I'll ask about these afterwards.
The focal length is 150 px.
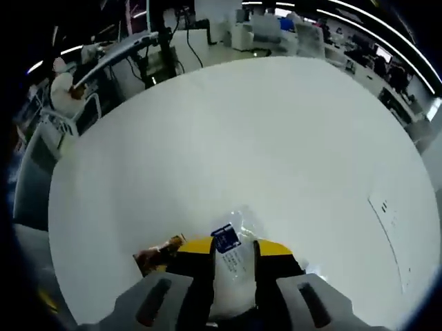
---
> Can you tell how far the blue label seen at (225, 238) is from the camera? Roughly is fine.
That's 5 inches.
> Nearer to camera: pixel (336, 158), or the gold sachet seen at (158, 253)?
The gold sachet seen at (158, 253) is the nearer one.
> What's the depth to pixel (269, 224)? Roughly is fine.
About 5 inches.
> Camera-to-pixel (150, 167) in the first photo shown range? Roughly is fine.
Roughly 6 inches from the viewpoint.
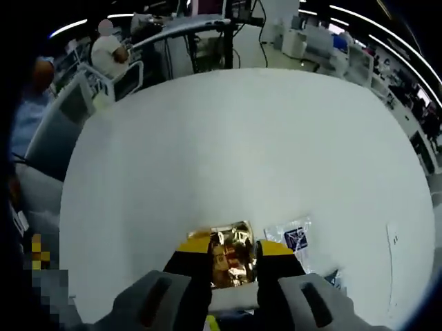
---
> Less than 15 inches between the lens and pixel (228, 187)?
Yes.
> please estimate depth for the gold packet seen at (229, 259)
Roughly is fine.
5 inches from the camera.
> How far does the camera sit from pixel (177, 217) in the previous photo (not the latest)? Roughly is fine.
Approximately 5 inches.
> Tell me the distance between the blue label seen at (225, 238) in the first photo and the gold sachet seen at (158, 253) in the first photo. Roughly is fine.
About 3 inches, straight-line.
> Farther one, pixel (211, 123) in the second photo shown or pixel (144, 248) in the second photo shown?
My answer is pixel (211, 123) in the second photo shown.
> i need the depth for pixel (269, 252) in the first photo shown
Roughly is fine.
Roughly 3 inches.
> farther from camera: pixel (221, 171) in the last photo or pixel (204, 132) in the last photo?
I'd go with pixel (204, 132) in the last photo.
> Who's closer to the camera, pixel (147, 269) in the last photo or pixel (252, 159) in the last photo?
The nearer one is pixel (147, 269) in the last photo.
